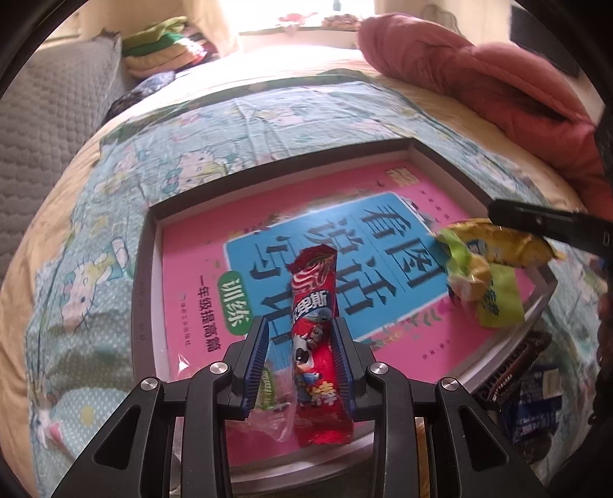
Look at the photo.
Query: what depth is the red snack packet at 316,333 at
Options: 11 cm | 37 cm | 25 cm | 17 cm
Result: 11 cm
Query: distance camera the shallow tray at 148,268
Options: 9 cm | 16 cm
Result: 16 cm
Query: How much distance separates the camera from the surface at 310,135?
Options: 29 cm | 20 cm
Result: 29 cm
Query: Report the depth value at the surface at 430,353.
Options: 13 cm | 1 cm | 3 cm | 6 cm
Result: 13 cm
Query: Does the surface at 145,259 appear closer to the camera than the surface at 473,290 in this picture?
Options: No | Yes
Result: No
